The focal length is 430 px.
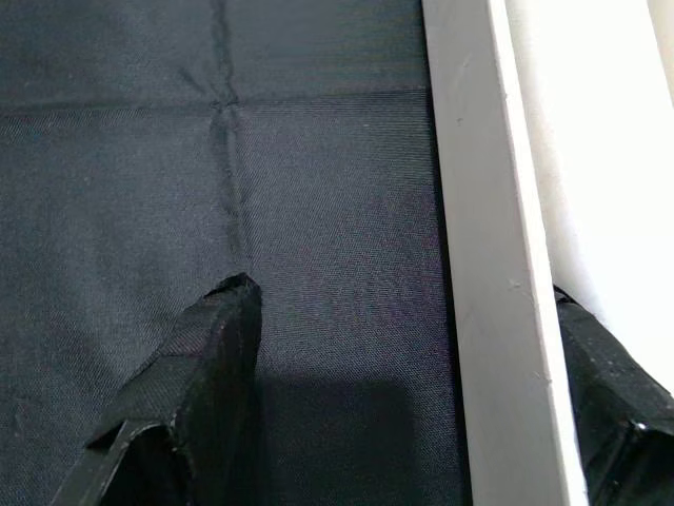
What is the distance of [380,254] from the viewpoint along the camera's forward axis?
123 millimetres

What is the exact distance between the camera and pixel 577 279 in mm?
97

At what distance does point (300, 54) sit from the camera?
0.144m

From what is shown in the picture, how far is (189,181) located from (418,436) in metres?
0.096

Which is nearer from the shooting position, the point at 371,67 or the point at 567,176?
the point at 567,176

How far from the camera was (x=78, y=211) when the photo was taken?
0.123 metres

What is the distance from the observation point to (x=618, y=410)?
0.062 metres

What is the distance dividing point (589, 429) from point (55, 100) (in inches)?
6.46

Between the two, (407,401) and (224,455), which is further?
(407,401)

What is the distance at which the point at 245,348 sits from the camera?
0.294 ft

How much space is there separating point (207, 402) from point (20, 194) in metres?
0.098

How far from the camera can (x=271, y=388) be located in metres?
0.110

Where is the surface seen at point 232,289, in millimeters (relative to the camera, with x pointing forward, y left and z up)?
(94, 23, -9)

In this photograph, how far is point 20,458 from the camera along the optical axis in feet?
0.334

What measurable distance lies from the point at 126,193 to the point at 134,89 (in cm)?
3.7

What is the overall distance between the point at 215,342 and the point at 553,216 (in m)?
0.081

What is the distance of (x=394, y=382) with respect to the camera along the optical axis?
11.2 cm

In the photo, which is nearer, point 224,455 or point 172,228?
point 224,455

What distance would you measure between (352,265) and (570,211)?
5.7 centimetres

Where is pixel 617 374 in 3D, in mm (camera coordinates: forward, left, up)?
(67, -44, -20)

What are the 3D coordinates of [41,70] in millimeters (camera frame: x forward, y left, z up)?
(138, 96, 57)
